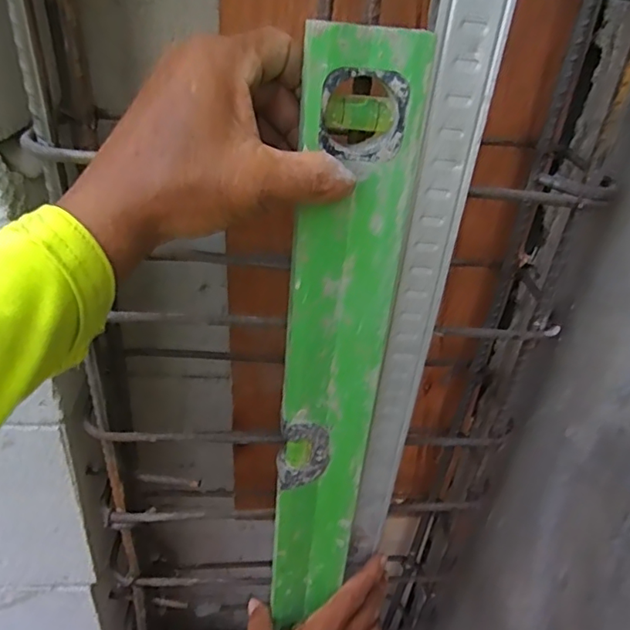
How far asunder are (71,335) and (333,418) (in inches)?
6.94

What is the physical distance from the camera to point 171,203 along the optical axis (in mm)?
232

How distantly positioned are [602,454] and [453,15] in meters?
0.294

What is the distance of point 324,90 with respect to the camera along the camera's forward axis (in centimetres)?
25.5

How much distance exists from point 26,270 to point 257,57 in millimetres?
134

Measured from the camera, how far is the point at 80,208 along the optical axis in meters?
0.227

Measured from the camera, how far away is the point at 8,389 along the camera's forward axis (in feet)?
0.729

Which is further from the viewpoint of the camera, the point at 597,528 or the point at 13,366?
the point at 597,528

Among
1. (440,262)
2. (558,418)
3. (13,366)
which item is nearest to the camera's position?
(13,366)

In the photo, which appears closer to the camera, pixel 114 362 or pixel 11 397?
pixel 11 397

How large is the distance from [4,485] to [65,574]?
0.122 metres

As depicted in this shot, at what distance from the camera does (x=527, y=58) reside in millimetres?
406

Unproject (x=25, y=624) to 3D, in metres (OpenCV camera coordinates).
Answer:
(-0.285, 0.305, 0.533)

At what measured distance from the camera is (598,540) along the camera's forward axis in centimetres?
37.1

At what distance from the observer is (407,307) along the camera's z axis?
334mm

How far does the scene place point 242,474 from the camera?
61.5 cm

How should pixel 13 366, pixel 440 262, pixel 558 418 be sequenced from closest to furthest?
1. pixel 13 366
2. pixel 440 262
3. pixel 558 418

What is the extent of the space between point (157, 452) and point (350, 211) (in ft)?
1.440

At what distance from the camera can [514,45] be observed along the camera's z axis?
15.87 inches

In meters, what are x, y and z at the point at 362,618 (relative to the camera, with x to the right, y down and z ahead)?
(0.040, 0.254, 0.446)

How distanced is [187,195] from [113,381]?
0.920 feet

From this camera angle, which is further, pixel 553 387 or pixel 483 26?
pixel 553 387

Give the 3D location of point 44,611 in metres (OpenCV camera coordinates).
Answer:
(-0.261, 0.287, 0.523)
